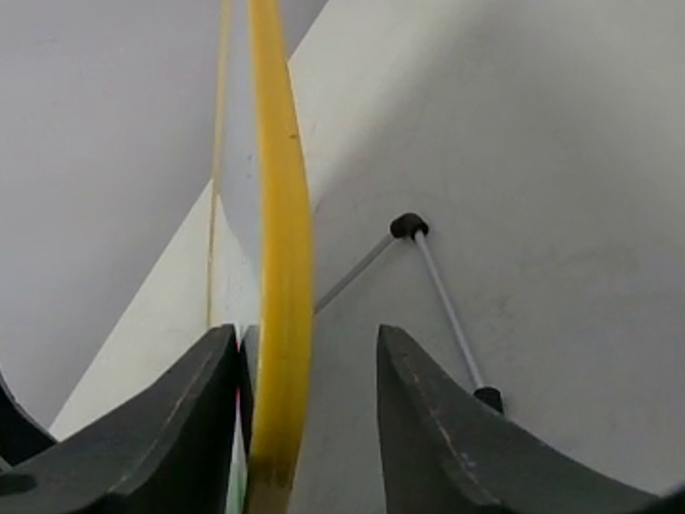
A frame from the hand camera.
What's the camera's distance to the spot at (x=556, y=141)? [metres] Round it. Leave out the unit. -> 0.34
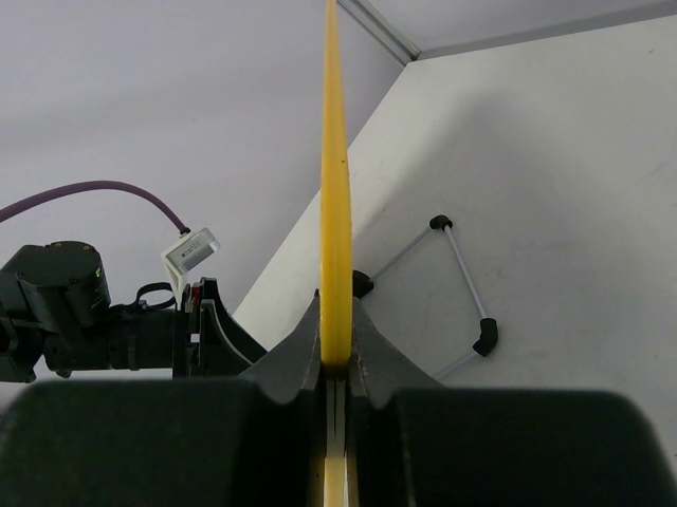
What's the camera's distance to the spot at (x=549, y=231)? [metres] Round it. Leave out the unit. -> 0.28
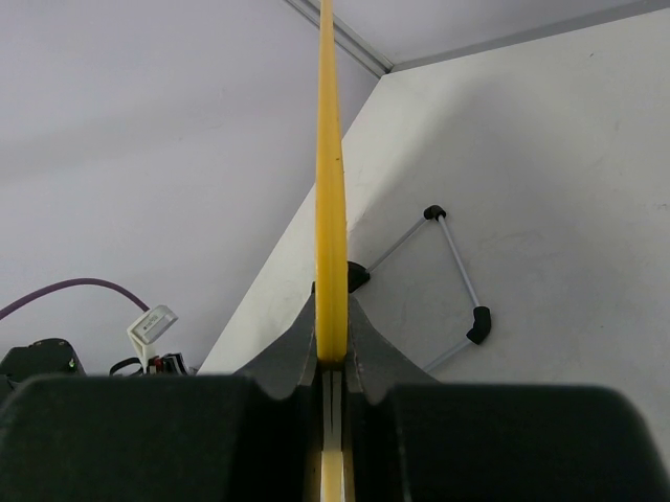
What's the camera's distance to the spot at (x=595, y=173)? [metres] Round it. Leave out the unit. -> 0.26
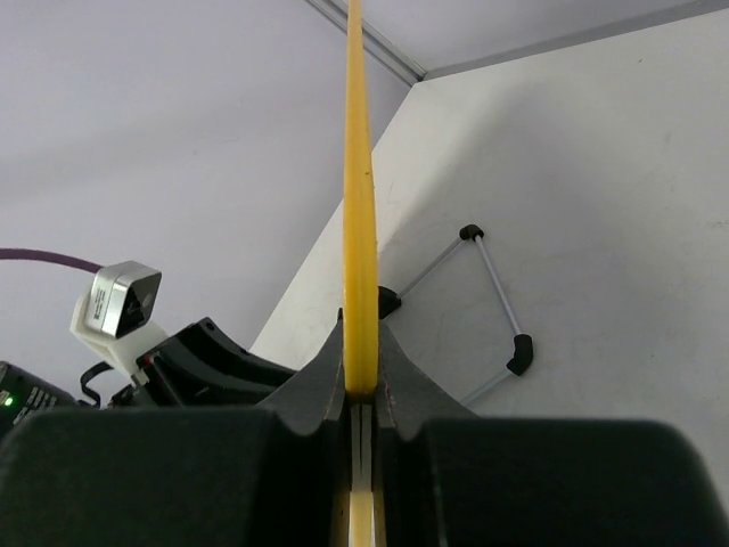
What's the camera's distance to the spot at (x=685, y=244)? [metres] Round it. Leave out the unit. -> 0.23
